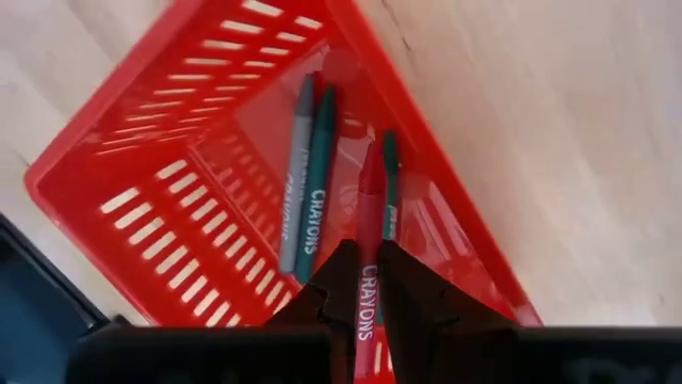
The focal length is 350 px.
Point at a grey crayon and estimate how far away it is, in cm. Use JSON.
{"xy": [292, 207], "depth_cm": 13.8}
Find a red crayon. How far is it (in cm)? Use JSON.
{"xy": [373, 174], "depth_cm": 9.8}
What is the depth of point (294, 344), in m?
0.035
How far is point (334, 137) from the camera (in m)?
0.126
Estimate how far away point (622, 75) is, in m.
0.098
